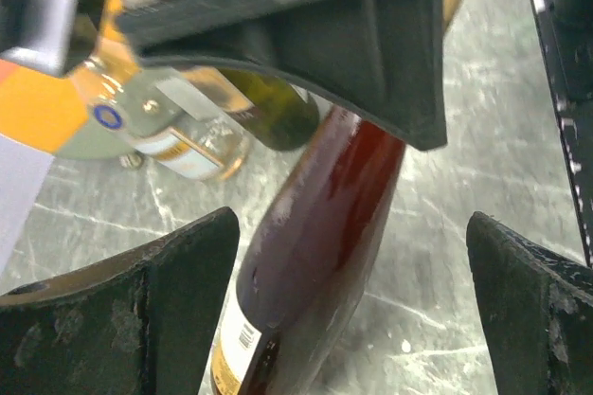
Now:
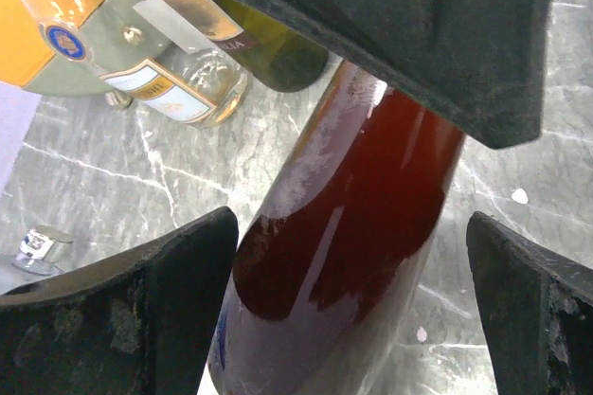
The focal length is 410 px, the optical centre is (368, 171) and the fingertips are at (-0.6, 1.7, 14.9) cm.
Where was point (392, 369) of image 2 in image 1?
[382, 377]
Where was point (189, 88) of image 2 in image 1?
[203, 150]
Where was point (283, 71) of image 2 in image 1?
[281, 134]
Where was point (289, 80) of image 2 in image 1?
[286, 141]
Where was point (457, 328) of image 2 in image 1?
[434, 338]
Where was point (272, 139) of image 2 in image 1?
[272, 191]
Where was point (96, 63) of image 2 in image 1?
[126, 132]
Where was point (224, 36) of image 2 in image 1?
[237, 109]
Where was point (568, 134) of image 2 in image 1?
[513, 179]
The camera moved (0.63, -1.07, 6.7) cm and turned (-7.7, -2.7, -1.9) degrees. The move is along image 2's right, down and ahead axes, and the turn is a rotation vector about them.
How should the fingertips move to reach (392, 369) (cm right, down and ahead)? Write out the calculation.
In image 1: (382, 377)
Lens distortion: small
Without the rotation = (382, 377) rotated by (7.7, 2.7, 1.9) degrees = (395, 313)
Parallax in y = 313 - 369 = -56 px
Pixels from centre = 313 - 171 = 142 px
Depth = (focal length * move down - pixels from centre * move ahead) / parallax = (410 * (-1.07) - 142 * 6.7) / (-56) = (-438.7 - 951.4) / (-56) = -1390.1 / (-56) = 24.8 cm
Right of the camera = (x - centre x) * depth / focal length = (392 - 368) * 24.8 / 410 = 1.5 cm
Down from the camera = (y - centre y) * depth / focal length = (369 - 171) * 24.8 / 410 = 12.0 cm
From the fingertips = (right, down, depth) - fingertips = (1.5, 12.0, 24.8) - (-0.6, 1.7, 14.9) = (2.1, 10.3, 9.9) cm
Between the fingers? no
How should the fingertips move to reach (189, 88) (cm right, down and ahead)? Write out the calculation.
In image 1: (203, 150)
Lens distortion: small
Without the rotation = (203, 150) rotated by (7.7, 2.7, 1.9) degrees = (224, 90)
Parallax in x = 224 - 189 = 35 px
Pixels from centre = 224 - 368 = -144 px
Depth = (focal length * move right - pixels from centre * move ahead) / parallax = (410 * 0.63 - (-144) * 6.7) / 35 = (258.3 - (-964.8)) / 35 = 1223.1 / 35 = 34.9 cm
Right of the camera = (x - centre x) * depth / focal length = (189 - 368) * 34.9 / 410 = -15.2 cm
Down from the camera = (y - centre y) * depth / focal length = (88 - 171) * 34.9 / 410 = -7.1 cm
From the fingertips = (right, down, depth) - fingertips = (-15.2, -7.1, 34.9) - (-0.6, 1.7, 14.9) = (-14.6, -8.8, 20.0) cm
Between the fingers? no
